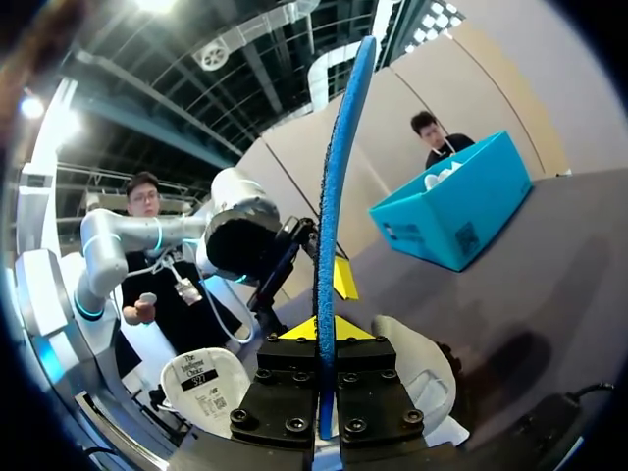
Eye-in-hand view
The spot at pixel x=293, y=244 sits 9 inches from the camera.
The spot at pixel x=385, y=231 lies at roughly 23 inches from the camera.
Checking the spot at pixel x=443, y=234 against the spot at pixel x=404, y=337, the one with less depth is the spot at pixel x=404, y=337.
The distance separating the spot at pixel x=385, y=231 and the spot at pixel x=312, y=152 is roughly 51 inches.
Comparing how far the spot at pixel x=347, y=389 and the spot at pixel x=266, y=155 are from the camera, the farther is the spot at pixel x=266, y=155.
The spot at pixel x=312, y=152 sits 64 inches from the camera.
